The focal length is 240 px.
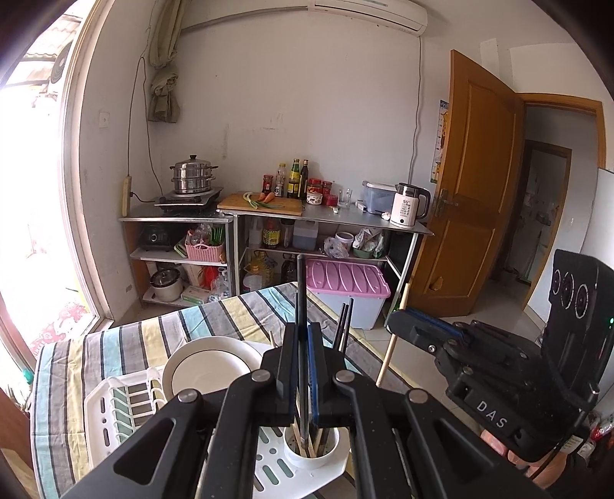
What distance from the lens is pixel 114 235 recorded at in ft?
3.407

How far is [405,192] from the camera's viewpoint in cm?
114.3

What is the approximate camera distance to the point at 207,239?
122.9cm

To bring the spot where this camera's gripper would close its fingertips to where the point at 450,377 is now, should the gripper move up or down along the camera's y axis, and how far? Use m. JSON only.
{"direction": "down", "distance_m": 0.023}

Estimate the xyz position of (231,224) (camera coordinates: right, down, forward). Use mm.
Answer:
(-376, -229, 1164)

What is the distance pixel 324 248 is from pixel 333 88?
1112 mm

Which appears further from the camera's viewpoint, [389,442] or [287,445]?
[287,445]

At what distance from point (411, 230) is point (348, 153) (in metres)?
0.676

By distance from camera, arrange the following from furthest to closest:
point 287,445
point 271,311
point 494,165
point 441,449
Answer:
point 494,165
point 271,311
point 287,445
point 441,449

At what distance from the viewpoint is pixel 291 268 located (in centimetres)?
165.8

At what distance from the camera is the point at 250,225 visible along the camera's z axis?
1.484 metres

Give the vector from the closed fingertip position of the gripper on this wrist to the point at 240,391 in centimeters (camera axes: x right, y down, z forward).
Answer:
(-2.2, 0.7, -6.0)

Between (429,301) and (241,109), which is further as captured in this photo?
(429,301)

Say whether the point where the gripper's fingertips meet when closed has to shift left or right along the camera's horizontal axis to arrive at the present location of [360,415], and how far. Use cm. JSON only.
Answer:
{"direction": "right", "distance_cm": 1.8}

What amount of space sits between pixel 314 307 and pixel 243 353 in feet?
0.898

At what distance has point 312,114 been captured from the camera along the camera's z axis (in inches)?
51.15

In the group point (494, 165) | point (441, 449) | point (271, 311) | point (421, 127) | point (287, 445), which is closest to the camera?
point (441, 449)

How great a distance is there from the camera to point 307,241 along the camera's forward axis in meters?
1.551

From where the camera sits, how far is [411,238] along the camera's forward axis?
1.288m

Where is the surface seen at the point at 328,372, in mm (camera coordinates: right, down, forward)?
(9, 39, 83)

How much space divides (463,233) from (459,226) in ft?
0.242

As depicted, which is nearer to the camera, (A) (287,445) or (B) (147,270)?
(A) (287,445)

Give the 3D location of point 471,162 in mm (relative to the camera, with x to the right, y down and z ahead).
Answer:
(1042, -665, 1087)

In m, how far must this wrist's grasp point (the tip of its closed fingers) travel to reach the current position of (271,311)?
0.422

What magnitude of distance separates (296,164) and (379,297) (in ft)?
3.195

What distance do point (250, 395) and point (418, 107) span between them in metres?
1.872

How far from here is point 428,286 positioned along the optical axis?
152.5 centimetres
